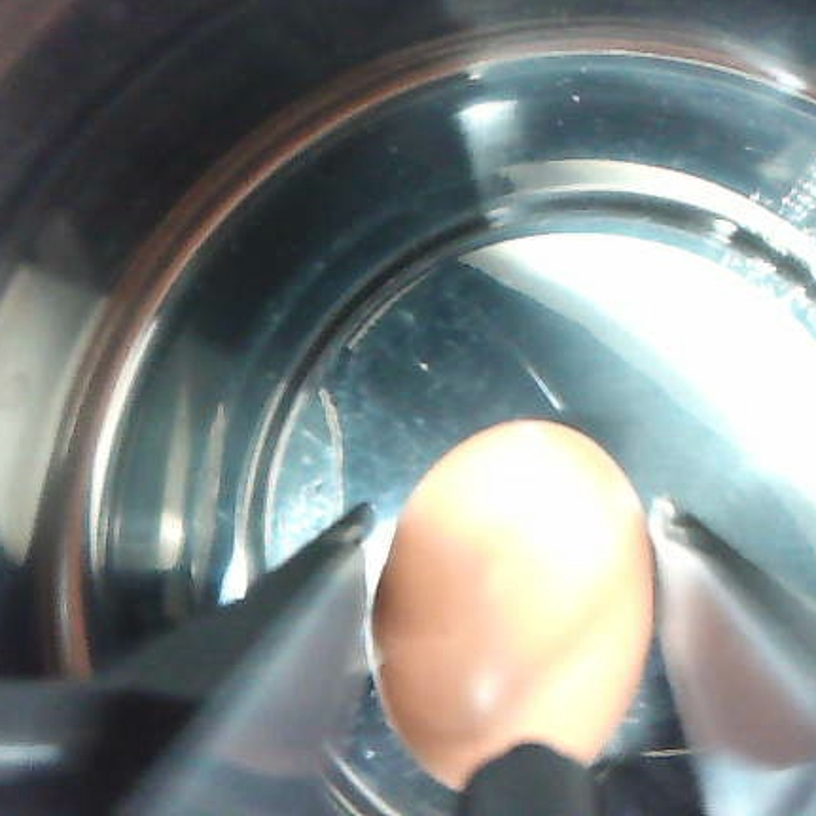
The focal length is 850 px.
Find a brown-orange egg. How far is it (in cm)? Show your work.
Location: (514, 599)
Opposite edges: (370, 627), (654, 570)
Size in the image = sqrt((654 - 370)**2 + (627 - 570)**2) = 290 px
Actual size ~ 4.0 cm
Distance = focal length * actual size / size in the image = 850 * 4.0 / 290 = 11.7 cm
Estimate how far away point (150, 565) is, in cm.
16.1
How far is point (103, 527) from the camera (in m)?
0.156
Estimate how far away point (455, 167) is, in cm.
18.0
